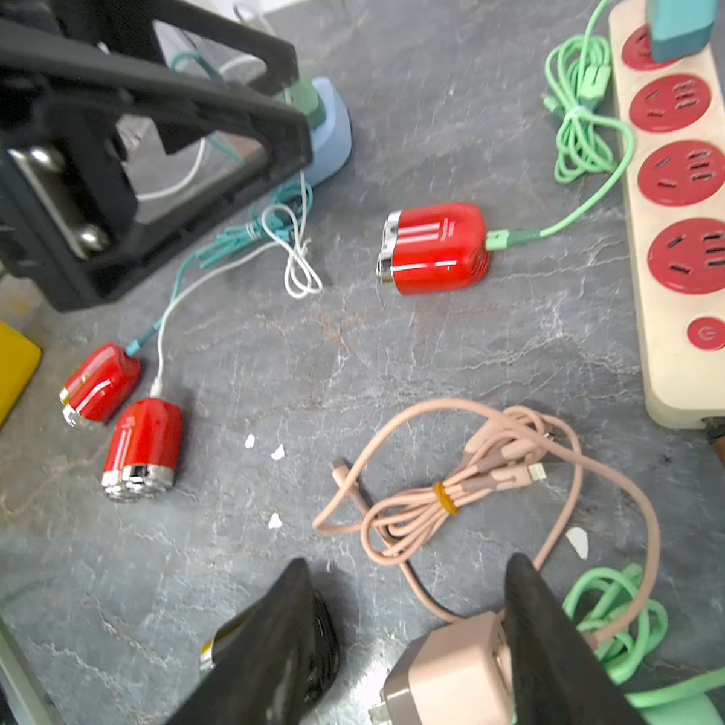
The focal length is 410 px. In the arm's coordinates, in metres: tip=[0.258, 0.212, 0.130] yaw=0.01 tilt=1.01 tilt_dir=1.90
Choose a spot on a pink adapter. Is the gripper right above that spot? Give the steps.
Pink adapter: pixel (453, 678)
Going straight down, the gripper lands at: (516, 582)
Gap right in the image ≈ -0.018 m
Gap up in the image ≈ -0.030 m
Image right, in the arm's axes = (cos(yaw), sin(yaw)) = (cos(0.01), sin(0.01)) = (1.000, 0.010)
Image up, in the arm's axes = (-sin(yaw), cos(yaw)) = (-0.010, 1.000)
Move = gap right · image right + gap up · image up = -0.018 · (1.000, 0.010) + (-0.030) · (-0.010, 1.000) = (-0.018, -0.030) m
Goal = tip + move = (0.258, 0.212) + (-0.018, -0.030) = (0.240, 0.182) m
Length of the move = √((-0.018)² + (-0.030)²) = 0.035 m
Lined up (within 0.02 m)? 0.035 ≥ 0.02, so no
